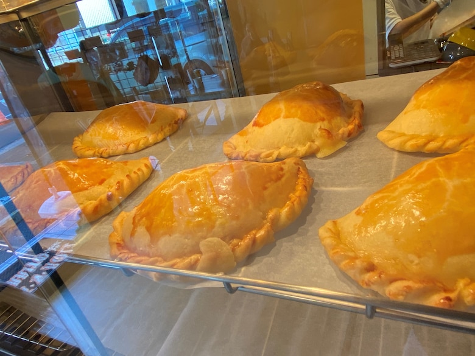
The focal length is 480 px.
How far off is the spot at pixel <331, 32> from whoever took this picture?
~39.5 centimeters

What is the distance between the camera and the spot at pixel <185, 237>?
~35.5 centimeters

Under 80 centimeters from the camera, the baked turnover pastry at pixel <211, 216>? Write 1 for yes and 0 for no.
1

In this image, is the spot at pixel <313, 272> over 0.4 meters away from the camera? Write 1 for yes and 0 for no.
0

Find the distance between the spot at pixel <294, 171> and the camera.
~39.9 centimeters

